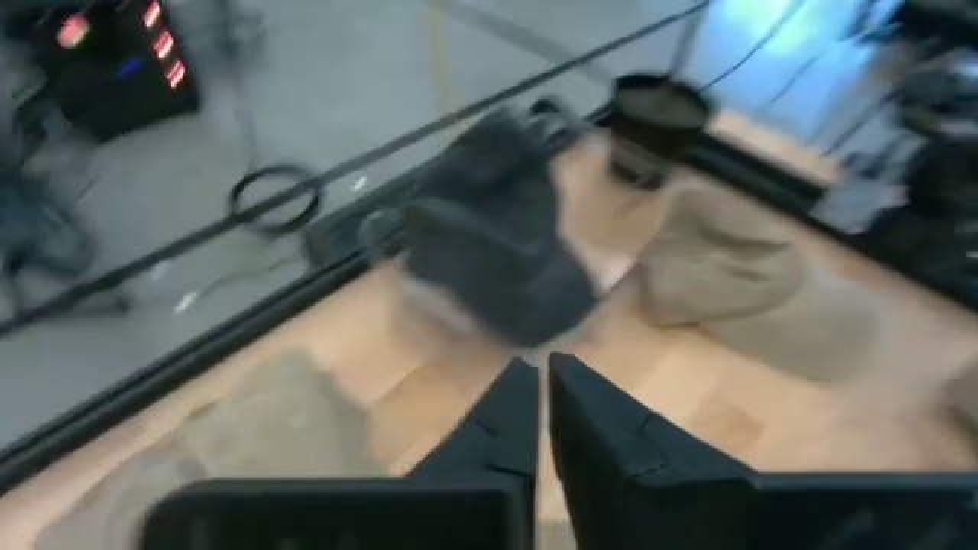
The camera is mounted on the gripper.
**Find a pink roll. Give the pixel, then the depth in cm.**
I don't see any pink roll in this image.

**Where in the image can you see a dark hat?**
(x=497, y=243)

